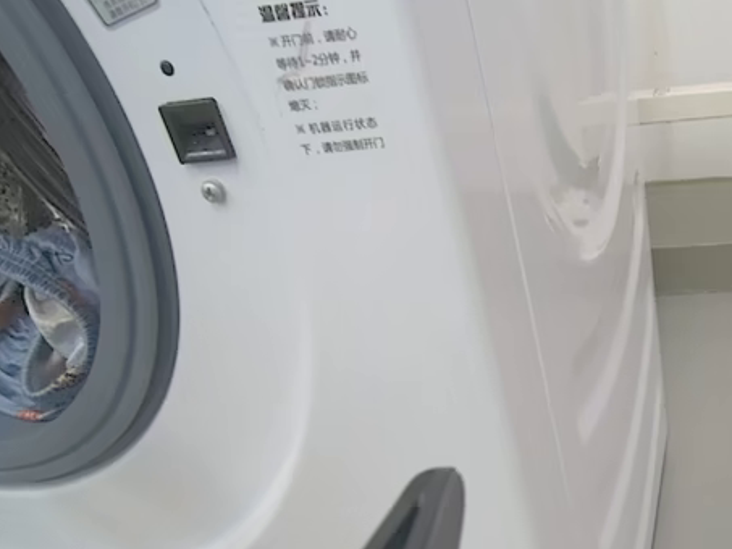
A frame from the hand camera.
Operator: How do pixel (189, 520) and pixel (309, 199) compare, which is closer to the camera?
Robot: Pixel (309, 199)
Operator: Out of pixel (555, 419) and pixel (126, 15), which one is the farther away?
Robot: Pixel (555, 419)
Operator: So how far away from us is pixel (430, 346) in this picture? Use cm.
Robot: Around 31.1 centimeters
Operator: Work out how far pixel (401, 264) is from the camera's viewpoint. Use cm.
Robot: Around 30.0 centimeters
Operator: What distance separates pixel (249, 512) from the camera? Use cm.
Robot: Around 40.7 centimeters
